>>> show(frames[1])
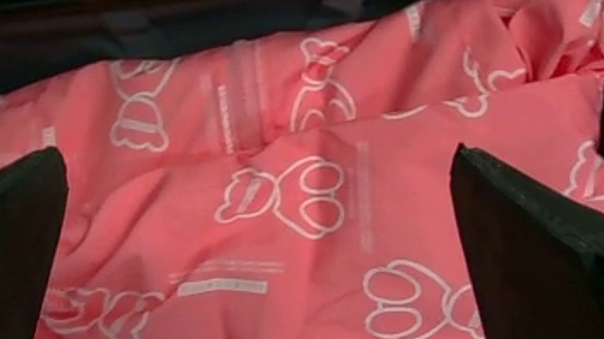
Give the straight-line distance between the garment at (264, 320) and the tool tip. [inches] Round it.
Around 8 inches to the garment at (264, 320).

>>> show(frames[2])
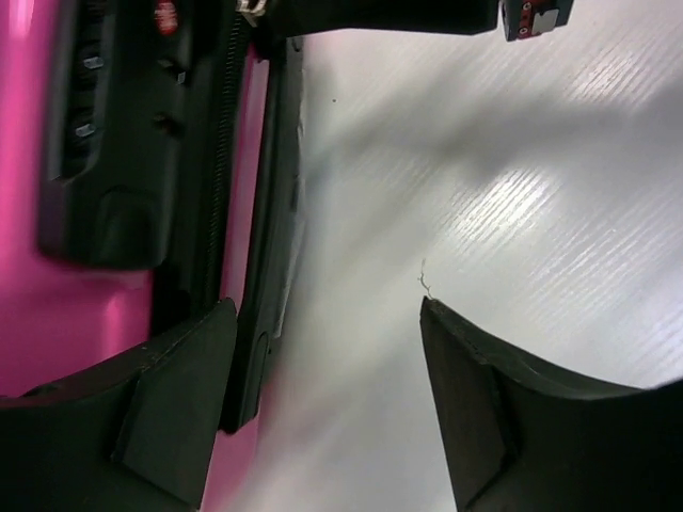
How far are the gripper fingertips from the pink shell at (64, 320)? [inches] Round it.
About 3 inches.

